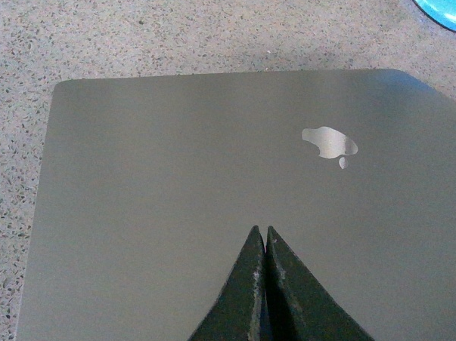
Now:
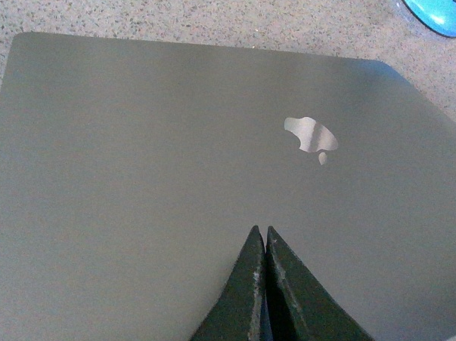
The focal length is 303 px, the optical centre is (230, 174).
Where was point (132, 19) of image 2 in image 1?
[153, 56]
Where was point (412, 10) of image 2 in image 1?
[425, 11]
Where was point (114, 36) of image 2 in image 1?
[138, 74]
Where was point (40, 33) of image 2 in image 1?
[75, 80]
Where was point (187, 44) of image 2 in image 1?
[203, 73]
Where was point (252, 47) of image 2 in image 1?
[266, 68]
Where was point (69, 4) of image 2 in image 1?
[98, 49]
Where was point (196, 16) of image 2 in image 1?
[211, 45]
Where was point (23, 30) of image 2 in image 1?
[61, 78]
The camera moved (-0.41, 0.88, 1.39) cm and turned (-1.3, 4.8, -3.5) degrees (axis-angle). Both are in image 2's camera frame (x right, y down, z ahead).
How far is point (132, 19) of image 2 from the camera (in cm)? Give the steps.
In image 1: (153, 56)
Lens distortion: small
Corrected for the turn = (153, 56) rotated by (1.3, -4.8, 3.5) degrees = (132, 40)
Disparity in y = 40 - 19 = 21 px
Pixels from centre = 40 - 174 = -134 px
Depth = (focal length * move down - pixels from centre * move ahead) / disparity = (303 * 0.88 - (-134) * 1.39) / 21 = (266.64 - (-186.26)) / 21 = 452.9 / 21 = 21.6 cm
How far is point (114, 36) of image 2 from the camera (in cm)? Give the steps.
In image 1: (138, 74)
Lens distortion: small
Corrected for the turn = (138, 74) rotated by (1.3, -4.8, 3.5) degrees = (115, 57)
Disparity in y = 57 - 36 = 21 px
Pixels from centre = 57 - 174 = -117 px
Depth = (focal length * move down - pixels from centre * move ahead) / disparity = (303 * 0.88 - (-117) * 1.39) / 21 = (266.64 - (-162.63)) / 21 = 429.27 / 21 = 20.4 cm
